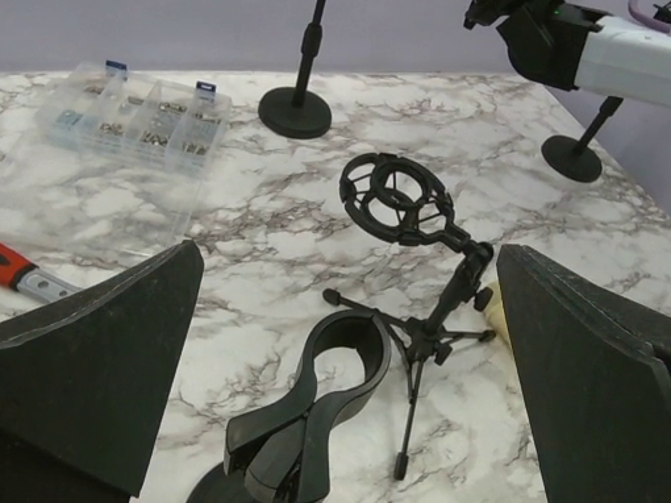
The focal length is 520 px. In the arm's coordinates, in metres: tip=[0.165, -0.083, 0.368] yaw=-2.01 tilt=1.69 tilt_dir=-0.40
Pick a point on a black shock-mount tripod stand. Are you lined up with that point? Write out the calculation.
Black shock-mount tripod stand: at (375, 179)
Where the gripper would land, going straight down: (283, 430)
Offset right in the picture ≈ 0.051 m
Offset up in the picture ≈ 0.214 m
Picture right, in the arm's axes = (cos(yaw), sin(yaw)) = (cos(-2.01), sin(-2.01)) = (-0.425, -0.905)
Picture up, in the arm's axes = (-sin(yaw), cos(yaw)) = (0.905, -0.425)
Move = offset right * picture right + offset up * picture up = 0.051 * (-0.425, -0.905) + 0.214 * (0.905, -0.425) = (0.172, -0.137) m
Target = tip + move = (0.165, -0.083) + (0.172, -0.137) = (0.337, -0.220) m
Length of the move = sqrt(0.172^2 + (-0.137)^2) = 0.220 m
Lined up (within 0.02 m)? 0.220 >= 0.02, so no
